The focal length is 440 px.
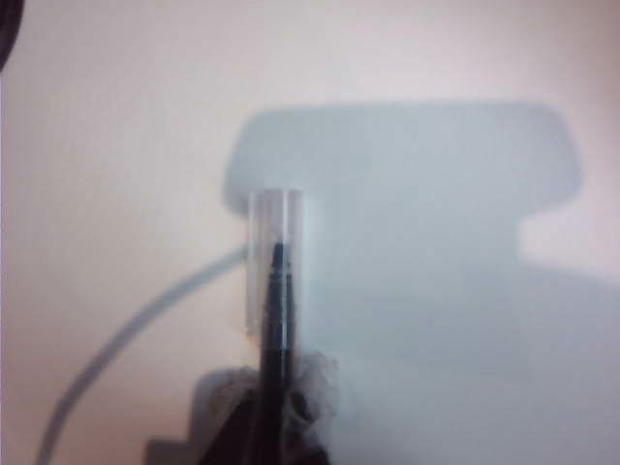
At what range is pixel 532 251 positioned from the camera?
99 mm

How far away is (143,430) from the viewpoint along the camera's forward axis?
109 mm

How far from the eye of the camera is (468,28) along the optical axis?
103 millimetres

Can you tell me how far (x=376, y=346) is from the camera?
0.337ft

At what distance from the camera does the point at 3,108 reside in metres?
0.118

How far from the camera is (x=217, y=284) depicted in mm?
108

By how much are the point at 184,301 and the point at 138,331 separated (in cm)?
1.4

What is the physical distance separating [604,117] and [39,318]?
0.474ft

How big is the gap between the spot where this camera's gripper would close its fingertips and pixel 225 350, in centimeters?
1.9

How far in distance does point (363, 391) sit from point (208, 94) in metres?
0.081

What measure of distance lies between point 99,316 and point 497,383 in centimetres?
9.7

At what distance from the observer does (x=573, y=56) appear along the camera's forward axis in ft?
0.328

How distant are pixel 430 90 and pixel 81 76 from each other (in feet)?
0.292

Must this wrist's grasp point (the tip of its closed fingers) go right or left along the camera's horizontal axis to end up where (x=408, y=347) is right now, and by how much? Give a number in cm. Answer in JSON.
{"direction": "right", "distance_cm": 3.0}

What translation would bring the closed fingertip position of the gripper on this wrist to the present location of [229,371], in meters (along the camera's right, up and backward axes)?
(-0.012, 0.003, -0.011)

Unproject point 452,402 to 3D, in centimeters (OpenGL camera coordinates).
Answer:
(3.1, -3.9, -10.0)

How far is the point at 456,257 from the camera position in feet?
0.332

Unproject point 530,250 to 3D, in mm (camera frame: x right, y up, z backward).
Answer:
(48, -4, -99)

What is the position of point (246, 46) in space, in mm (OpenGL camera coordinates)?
(-17, 46, -110)

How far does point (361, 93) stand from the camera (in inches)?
4.16

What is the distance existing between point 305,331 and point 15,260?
79mm
